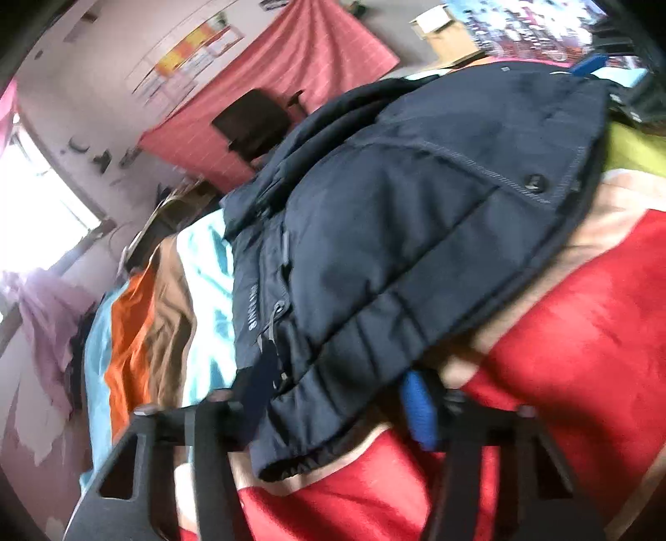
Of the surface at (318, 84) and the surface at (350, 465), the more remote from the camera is the surface at (318, 84).
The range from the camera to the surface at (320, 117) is 29 centimeters.
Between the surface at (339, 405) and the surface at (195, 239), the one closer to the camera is the surface at (339, 405).
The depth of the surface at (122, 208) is 112 centimeters.
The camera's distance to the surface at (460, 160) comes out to 11 centimeters.
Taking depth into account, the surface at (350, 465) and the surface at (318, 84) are 214 centimeters apart.
